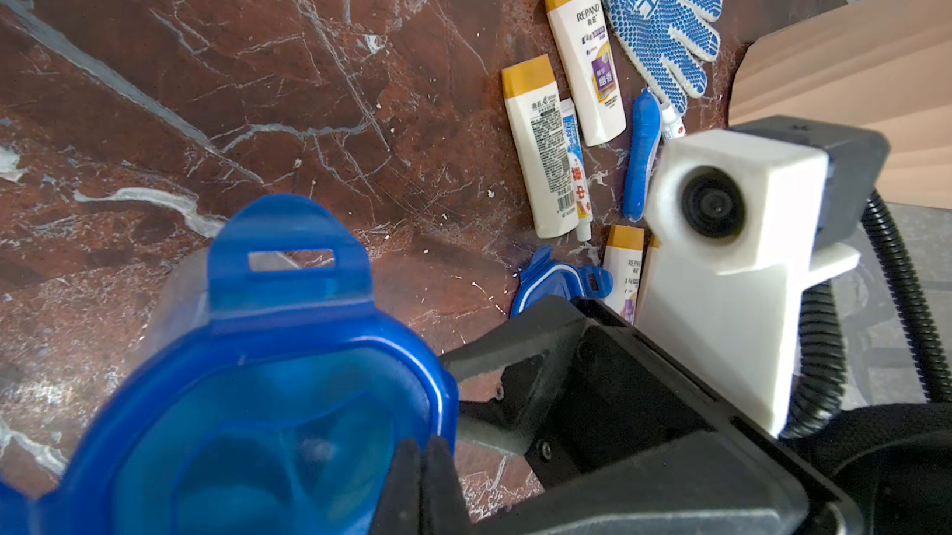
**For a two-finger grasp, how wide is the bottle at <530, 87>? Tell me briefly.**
About 3.6 cm across.

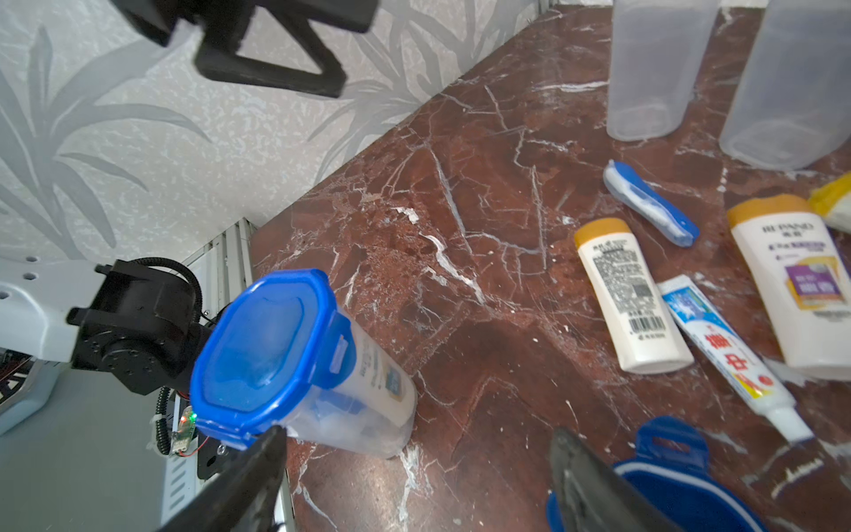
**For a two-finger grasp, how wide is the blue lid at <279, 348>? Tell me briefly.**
About 8.3 cm across.

